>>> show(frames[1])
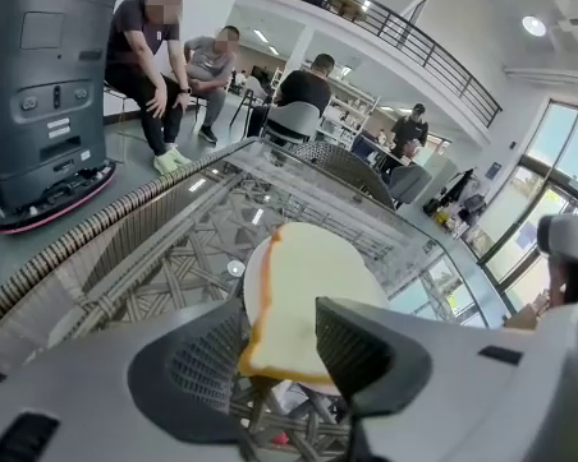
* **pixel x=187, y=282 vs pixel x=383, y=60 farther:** pixel x=383, y=60
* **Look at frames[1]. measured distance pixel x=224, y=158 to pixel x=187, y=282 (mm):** 219
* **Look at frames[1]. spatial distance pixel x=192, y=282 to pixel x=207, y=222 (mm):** 73
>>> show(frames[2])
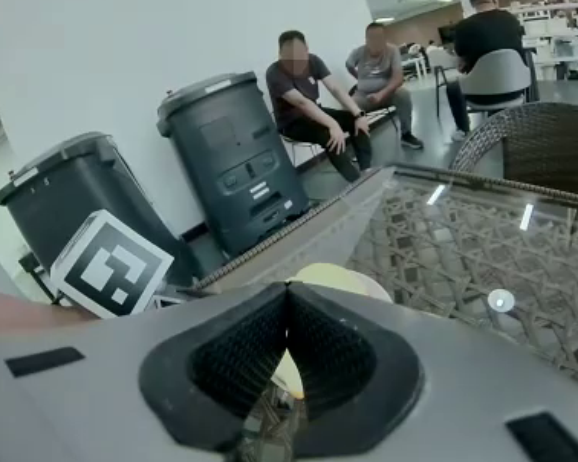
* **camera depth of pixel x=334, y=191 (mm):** 1808
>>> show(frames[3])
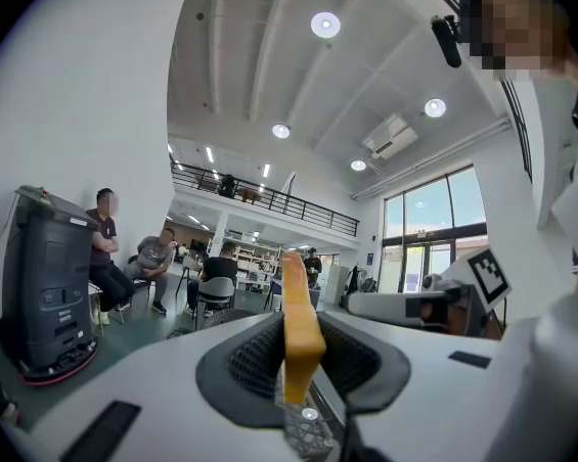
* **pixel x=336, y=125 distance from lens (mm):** 4690
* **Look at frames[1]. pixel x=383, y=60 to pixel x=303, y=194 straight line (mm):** 4911
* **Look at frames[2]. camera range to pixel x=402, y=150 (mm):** 1973
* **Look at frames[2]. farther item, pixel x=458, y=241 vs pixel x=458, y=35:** pixel x=458, y=35
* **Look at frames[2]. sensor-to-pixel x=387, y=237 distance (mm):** 355
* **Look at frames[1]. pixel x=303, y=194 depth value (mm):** 349
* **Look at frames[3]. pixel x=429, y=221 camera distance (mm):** 3658
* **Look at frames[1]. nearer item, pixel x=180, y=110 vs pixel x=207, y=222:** pixel x=207, y=222
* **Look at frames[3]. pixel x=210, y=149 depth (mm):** 6397
